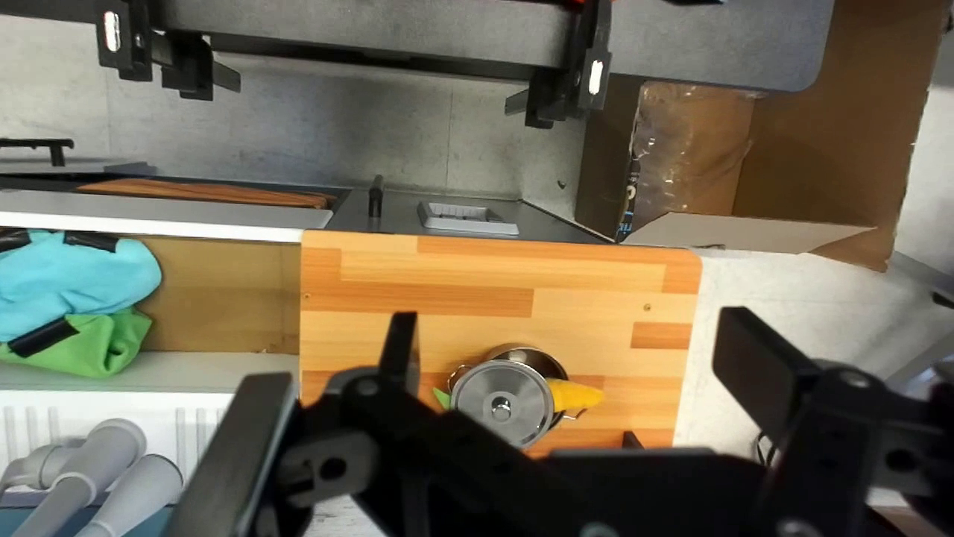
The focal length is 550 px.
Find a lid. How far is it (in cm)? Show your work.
Location: (501, 394)
Edge pixels: (467, 372), (549, 423)
Size in pixels = √((549 - 467)² + (423 - 372)²) = 97 px
Real size ≈ 9.0 cm
Distance = focal length × real size / size in pixels = 550 × 9.0 / 97 = 51.0 cm
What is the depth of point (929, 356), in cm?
127.9
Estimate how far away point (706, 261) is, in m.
1.164
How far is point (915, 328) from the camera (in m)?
1.283
